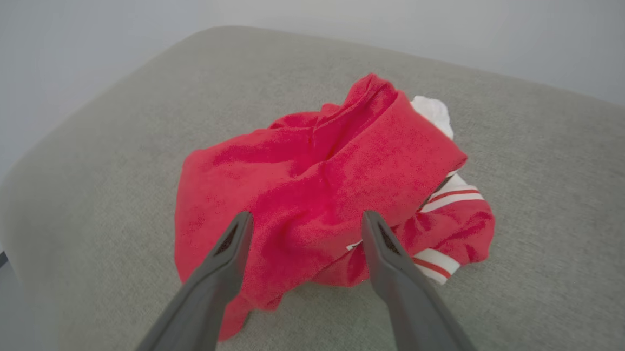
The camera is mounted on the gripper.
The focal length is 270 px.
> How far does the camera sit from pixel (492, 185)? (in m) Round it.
About 0.20 meters.
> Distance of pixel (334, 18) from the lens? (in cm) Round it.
About 55 centimeters.
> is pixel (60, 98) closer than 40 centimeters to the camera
No.
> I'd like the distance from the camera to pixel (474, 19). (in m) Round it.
About 0.42 meters.
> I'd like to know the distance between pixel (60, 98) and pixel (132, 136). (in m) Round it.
About 0.64 meters.
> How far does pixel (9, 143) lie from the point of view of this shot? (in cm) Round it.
About 66 centimeters.
